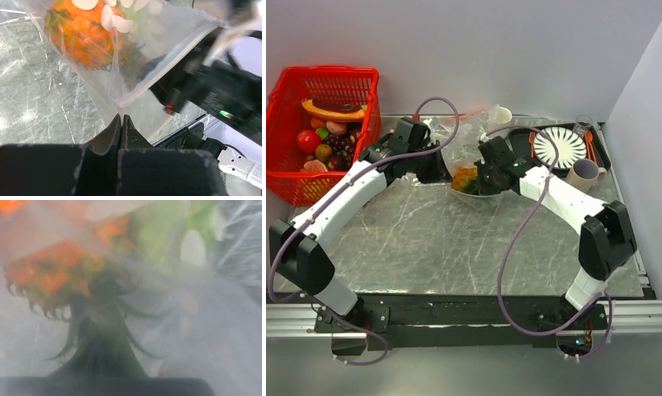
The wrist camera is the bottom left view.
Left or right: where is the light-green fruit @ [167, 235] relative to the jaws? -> right
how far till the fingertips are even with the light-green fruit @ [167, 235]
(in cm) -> approx. 13.4 cm
